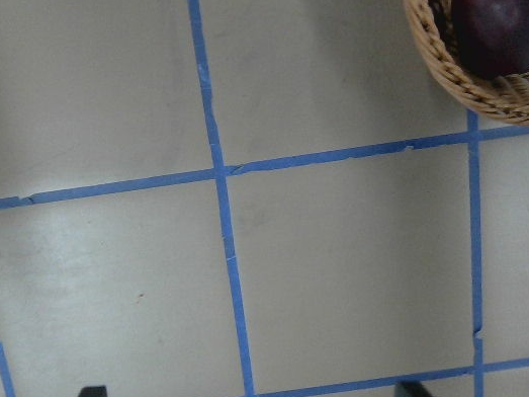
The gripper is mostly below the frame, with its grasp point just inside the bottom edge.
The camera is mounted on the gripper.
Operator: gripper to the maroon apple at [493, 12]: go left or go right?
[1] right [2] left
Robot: 1
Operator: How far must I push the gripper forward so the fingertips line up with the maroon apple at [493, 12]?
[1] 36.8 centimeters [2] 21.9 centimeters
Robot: 2
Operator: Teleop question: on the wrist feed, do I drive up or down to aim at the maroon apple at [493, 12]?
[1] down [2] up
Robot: 2
